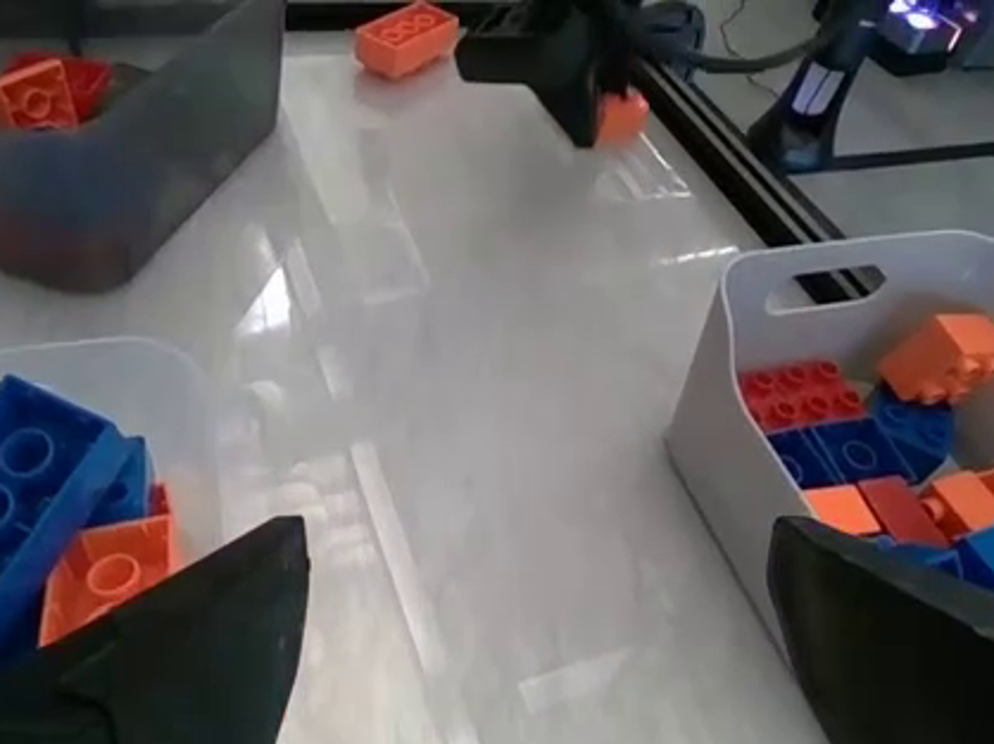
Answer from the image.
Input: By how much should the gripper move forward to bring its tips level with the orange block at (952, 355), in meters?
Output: Roughly 0.189 meters.
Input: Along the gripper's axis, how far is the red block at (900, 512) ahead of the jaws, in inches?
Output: Roughly 5.8 inches.
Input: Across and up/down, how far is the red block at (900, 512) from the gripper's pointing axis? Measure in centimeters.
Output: Right by 14.4 centimeters; down by 6.6 centimeters.
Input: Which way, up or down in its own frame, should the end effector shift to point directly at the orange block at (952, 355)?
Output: Down.
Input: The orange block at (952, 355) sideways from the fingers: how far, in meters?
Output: Right by 0.177 meters.
